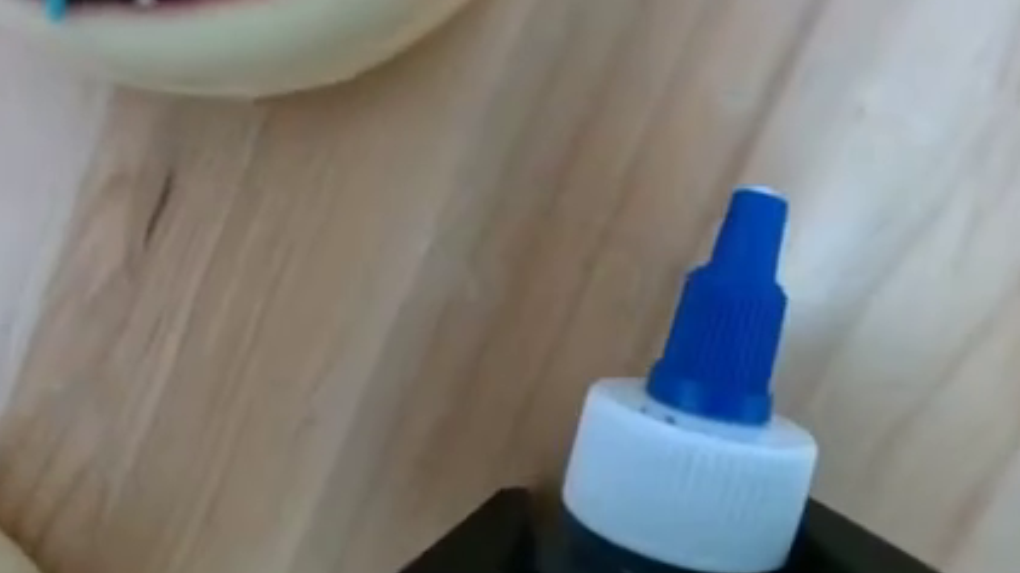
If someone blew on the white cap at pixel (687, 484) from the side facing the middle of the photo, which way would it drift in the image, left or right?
right
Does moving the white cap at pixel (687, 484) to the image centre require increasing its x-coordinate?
no
